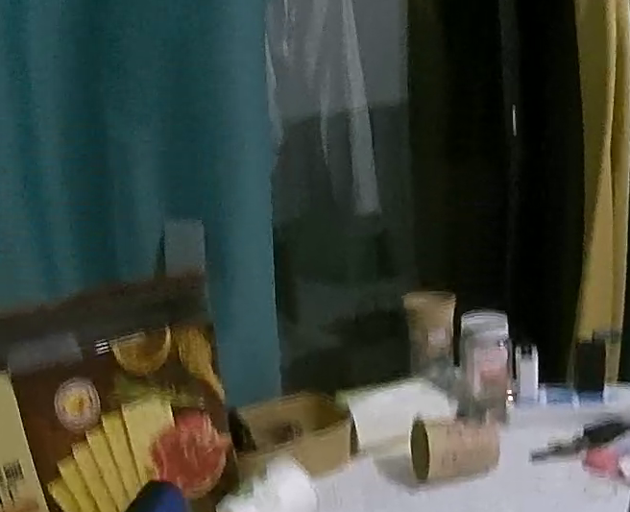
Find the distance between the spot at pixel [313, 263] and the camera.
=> around 148.2 cm
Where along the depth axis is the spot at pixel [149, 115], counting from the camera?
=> around 59.6 cm
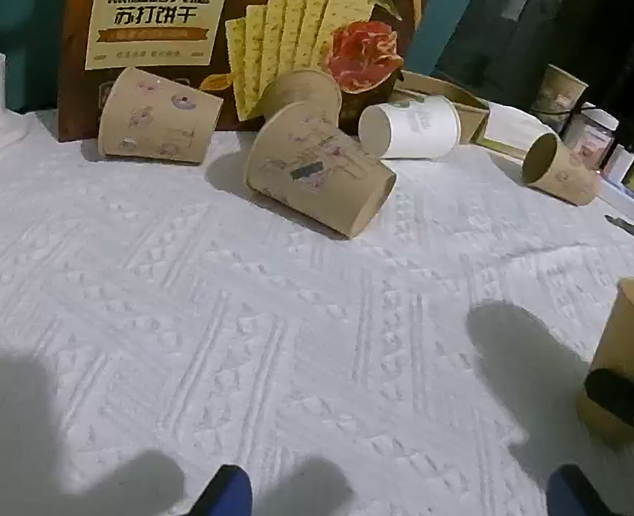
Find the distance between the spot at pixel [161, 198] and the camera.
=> around 30.2 cm
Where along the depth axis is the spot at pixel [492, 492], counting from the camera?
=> around 17.1 cm
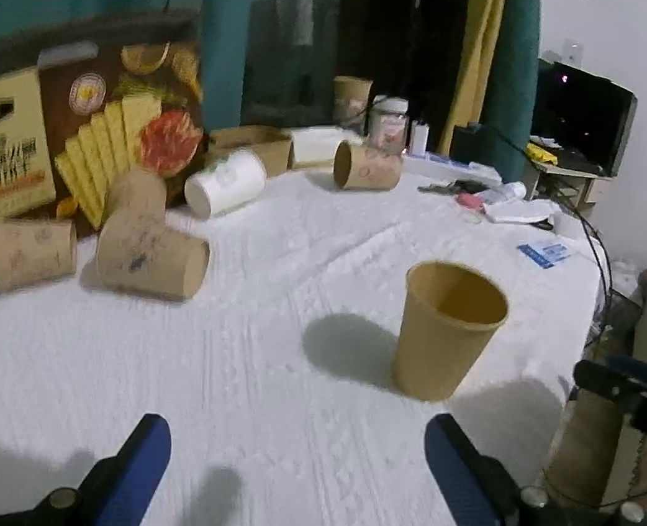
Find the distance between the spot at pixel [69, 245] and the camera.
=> around 31.0 cm
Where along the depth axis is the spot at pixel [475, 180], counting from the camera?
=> around 65.1 cm
